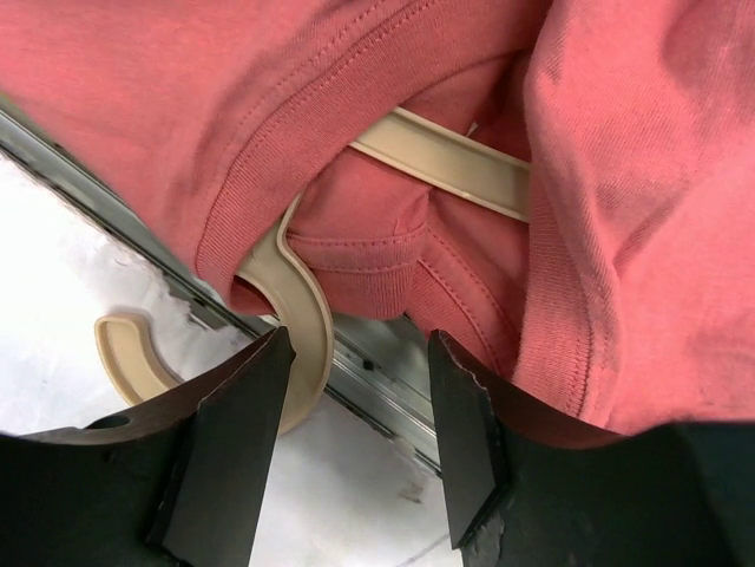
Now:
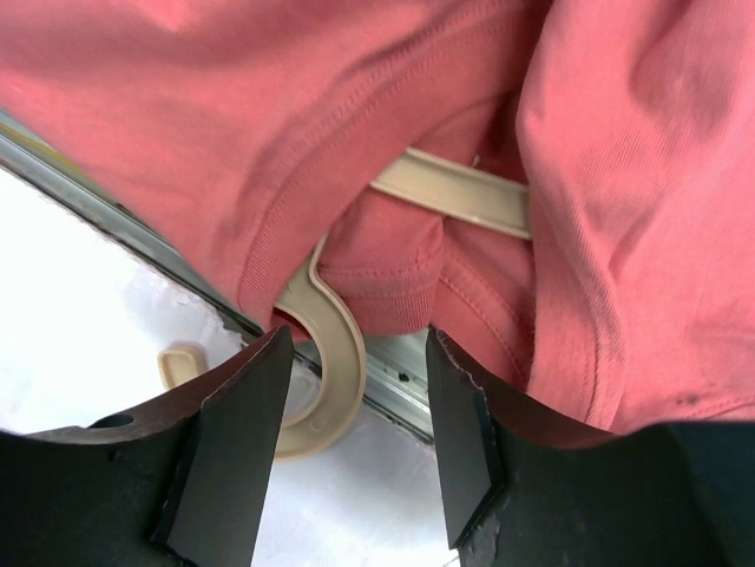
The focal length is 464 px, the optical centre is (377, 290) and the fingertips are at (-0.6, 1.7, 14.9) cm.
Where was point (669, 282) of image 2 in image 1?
[676, 287]
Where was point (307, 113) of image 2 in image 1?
[279, 55]
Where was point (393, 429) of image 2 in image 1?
[352, 420]
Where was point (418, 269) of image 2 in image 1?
[394, 244]
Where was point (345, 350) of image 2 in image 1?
[312, 331]
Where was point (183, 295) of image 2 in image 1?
[124, 255]
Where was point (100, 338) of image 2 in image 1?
[27, 296]
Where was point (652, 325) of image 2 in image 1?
[652, 333]
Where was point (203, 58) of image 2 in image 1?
out of view
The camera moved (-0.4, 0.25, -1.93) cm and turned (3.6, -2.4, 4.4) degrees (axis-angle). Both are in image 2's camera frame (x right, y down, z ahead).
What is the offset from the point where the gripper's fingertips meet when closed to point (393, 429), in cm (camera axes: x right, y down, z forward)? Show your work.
Match in image 1: (352, 420)
Lens distortion: small
Corrected for the turn = (352, 420) rotated by (-3.6, 2.4, -4.4) degrees = (383, 453)
Shift in y = 453 - 429 = 24 px
Pixels from centre = 453 - 290 = 163 px
Depth = (focal length · move down - pixels from centre · move ahead) / shift = (464 · 0.25 - 163 · (-1.93)) / 24 = (116 - (-314.59)) / 24 = 430.59 / 24 = 17.9 cm
Right of the camera = (x - centre x) · depth / focal length = (393 - 377) · 17.9 / 464 = 0.6 cm
Down from the camera = (y - centre y) · depth / focal length = (429 - 290) · 17.9 / 464 = 5.4 cm
Offset = (right, down, depth) - fingertips = (0.6, 5.4, 17.9) - (-0.6, 1.7, 14.9) = (1.2, 3.7, 3.0) cm
Between the fingers? no
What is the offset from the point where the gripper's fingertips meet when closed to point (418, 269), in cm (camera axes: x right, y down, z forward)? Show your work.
Match in image 1: (394, 244)
Lens distortion: small
Corrected for the turn = (394, 244) rotated by (-3.6, 2.4, -4.4) degrees = (411, 271)
Shift in x = 411 - 418 = -7 px, too small to triangulate
Depth ≈ 15.2 cm
Right of the camera = (x - centre x) · depth / focal length = (418 - 377) · 15.2 / 464 = 1.3 cm
Down from the camera = (y - centre y) · depth / focal length = (269 - 290) · 15.2 / 464 = -0.7 cm
Offset = (right, down, depth) - fingertips = (1.3, -0.7, 15.2) - (-0.6, 1.7, 14.9) = (1.9, -2.4, 0.3) cm
Between the fingers? no
